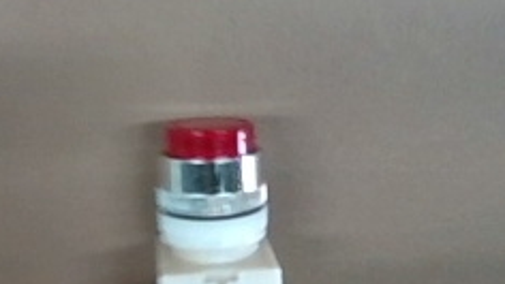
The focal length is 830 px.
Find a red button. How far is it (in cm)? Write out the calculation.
Position in the image: (195, 137)
Edge pixels: (165, 138), (255, 138)
Apparent size = 255 − 165 = 90 px
Real size ≈ 2.3 cm
Depth = focal length × real size / apparent size = 830 × 2.3 / 90 = 21.2 cm
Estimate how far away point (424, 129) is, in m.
0.233
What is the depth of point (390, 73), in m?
0.230
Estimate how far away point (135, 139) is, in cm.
23.1
